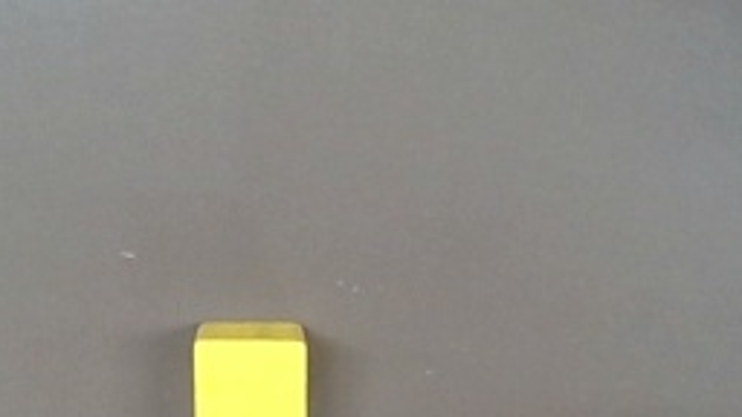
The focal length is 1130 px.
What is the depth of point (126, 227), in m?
0.532
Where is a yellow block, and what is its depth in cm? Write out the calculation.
Pixel: (247, 363)
Edge pixels: (195, 385), (305, 385)
Size in pixels = 305 - 195 = 110 px
True size: about 4.8 cm
Distance from the camera = focal length * true size / size in pixels = 1130 * 4.8 / 110 = 49.3 cm
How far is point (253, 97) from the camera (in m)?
0.518
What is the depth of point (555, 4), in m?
0.506
